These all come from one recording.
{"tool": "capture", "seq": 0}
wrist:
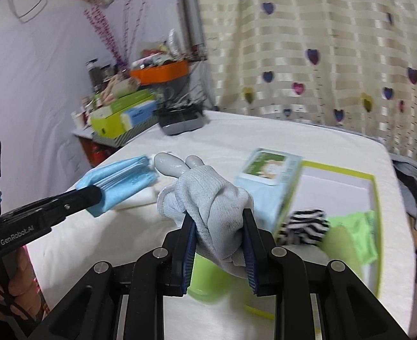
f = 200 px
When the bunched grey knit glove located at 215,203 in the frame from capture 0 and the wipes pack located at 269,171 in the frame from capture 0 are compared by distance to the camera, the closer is the bunched grey knit glove.
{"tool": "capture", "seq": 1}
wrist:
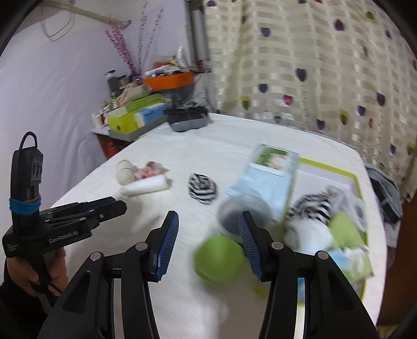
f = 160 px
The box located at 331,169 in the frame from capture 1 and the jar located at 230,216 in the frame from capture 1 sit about 263 mm from each other.
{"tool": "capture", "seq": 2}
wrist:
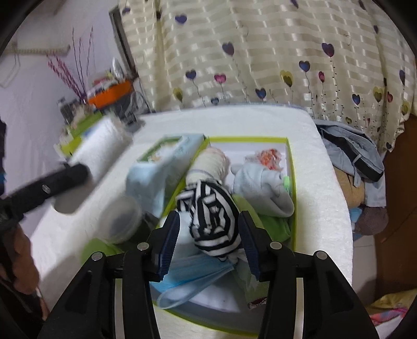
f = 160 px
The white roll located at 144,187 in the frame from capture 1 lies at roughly 306 mm from the camera.
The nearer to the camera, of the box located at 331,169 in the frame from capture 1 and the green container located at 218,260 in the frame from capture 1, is the green container.
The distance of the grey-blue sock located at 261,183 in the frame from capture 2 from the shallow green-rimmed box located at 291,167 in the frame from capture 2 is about 78 mm.
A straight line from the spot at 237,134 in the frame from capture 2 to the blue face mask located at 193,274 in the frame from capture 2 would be 308 mm long.
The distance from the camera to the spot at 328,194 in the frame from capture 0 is 306 mm.
